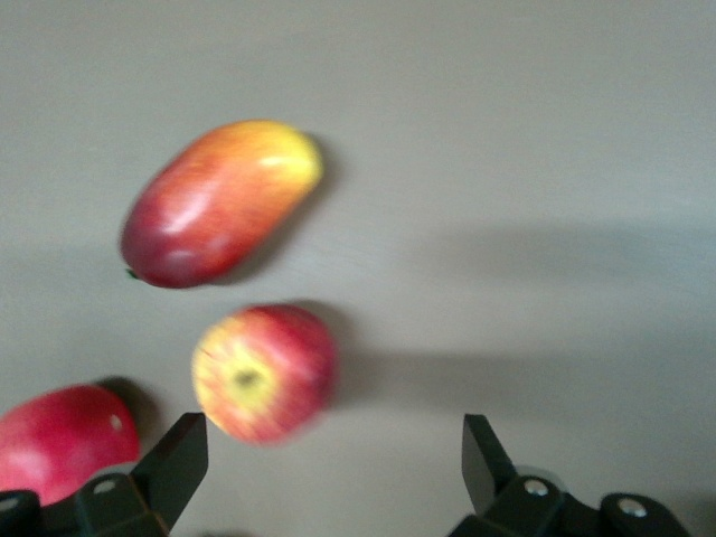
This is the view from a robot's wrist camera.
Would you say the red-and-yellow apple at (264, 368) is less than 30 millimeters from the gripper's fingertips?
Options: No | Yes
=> No
